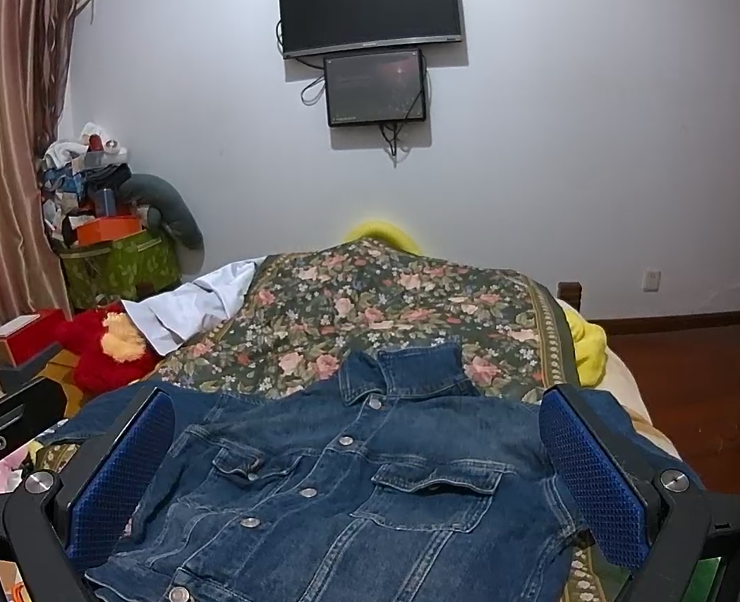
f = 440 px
What depth would a depth sensor at the camera report for pixel (200, 273)?
The distance between the camera and pixel (200, 273) comes out to 6.9 feet.
Between pixel (377, 118) and pixel (490, 524), which is at greater depth?
Seen from the camera, of pixel (377, 118) and pixel (490, 524) the further one is pixel (377, 118).
Compute the depth of pixel (460, 249) in camera coordinates.
From the lens, pixel (460, 249) is about 6.1 feet away.
What's the depth to pixel (642, 29)?
The photo places pixel (642, 29) at a depth of 4.3 feet.
Which one is less deep in the scene, pixel (53, 274) or pixel (602, 55)?
Of pixel (53, 274) and pixel (602, 55), the lower depth value goes to pixel (602, 55).
What's the distance between pixel (642, 29) and pixel (200, 273)?
The distance from pixel (642, 29) to pixel (200, 273) is 8.0 feet.
